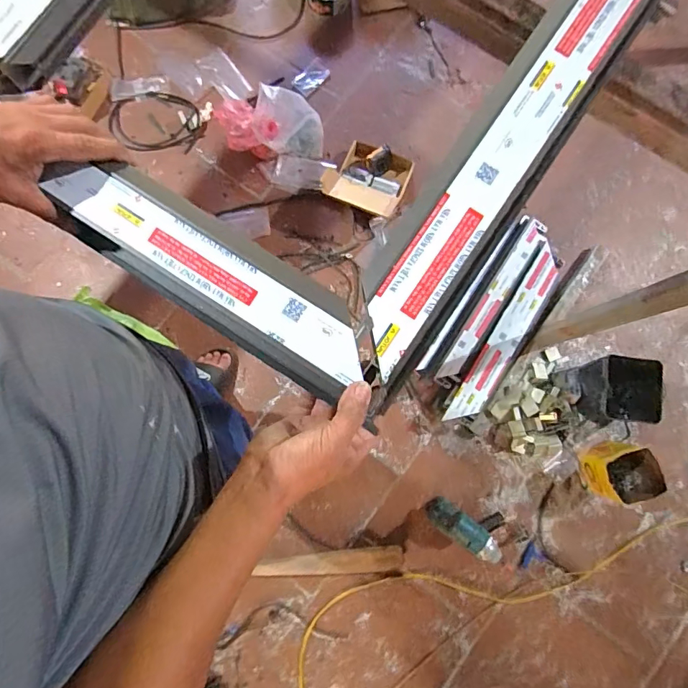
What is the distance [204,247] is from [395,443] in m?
0.944

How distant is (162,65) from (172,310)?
777mm

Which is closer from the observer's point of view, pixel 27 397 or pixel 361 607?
pixel 27 397

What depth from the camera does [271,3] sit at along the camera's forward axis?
145.6 cm

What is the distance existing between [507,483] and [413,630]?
1.498ft

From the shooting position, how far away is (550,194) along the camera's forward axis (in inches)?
49.69

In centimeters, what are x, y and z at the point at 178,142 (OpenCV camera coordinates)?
(-50.1, -61.0, 139.6)

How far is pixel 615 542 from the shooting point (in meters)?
1.219

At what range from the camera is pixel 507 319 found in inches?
48.16

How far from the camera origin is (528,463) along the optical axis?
1.254 metres

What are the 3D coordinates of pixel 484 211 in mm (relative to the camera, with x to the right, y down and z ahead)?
(133, -126, 438)

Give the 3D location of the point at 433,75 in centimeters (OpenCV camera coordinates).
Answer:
(28.1, -84.7, 145.8)

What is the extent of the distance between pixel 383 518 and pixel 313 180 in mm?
983

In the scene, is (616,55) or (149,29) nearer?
(616,55)

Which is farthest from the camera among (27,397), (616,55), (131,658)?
(616,55)

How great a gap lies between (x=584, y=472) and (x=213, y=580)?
1.126m

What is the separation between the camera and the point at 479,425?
48.68 inches

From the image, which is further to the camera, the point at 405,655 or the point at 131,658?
the point at 405,655

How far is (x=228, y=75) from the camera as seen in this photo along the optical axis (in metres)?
1.412

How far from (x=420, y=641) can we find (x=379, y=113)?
1517mm

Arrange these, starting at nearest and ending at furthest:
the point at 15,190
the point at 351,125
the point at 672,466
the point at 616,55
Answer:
the point at 15,190 < the point at 616,55 < the point at 672,466 < the point at 351,125

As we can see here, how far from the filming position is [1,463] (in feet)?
0.752

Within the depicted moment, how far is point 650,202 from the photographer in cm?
137.6
